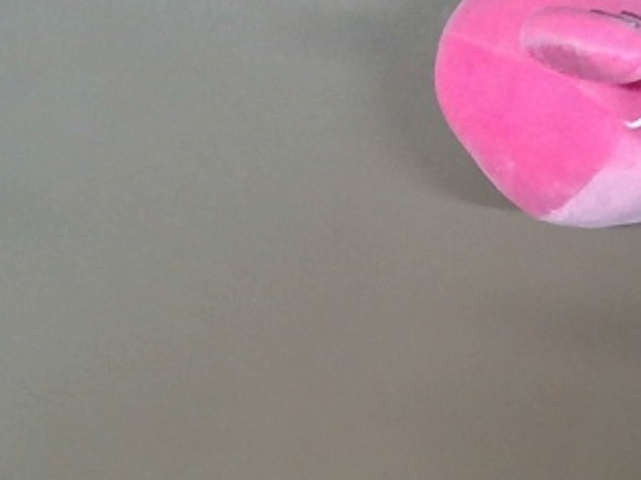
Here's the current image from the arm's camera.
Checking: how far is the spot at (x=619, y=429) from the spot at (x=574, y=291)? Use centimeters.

12.0 cm

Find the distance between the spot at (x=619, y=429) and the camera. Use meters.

0.576 m

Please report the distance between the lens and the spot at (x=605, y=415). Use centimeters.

57.6 cm

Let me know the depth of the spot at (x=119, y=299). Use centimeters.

65.1 cm

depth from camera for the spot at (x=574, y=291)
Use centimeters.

56.0 cm

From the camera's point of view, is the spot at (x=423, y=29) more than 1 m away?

no

